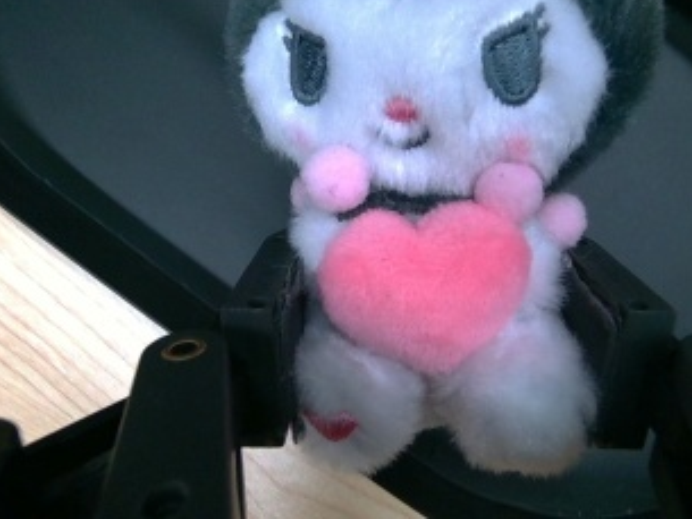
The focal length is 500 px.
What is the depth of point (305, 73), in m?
0.06
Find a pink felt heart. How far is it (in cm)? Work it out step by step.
Position in the image: (423, 279)
Opposite edges: (340, 234), (507, 317)
Span in pixels = sqrt((507 - 340)^2 + (317 - 234)^2) = 186 px
Physical span: about 2.4 cm
Depth = focal length * physical span / span in pixels = 500 * 2.4 / 186 = 6.5 cm
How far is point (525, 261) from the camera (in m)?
0.06
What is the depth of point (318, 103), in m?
0.06
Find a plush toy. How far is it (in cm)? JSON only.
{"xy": [436, 82], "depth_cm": 5.8}
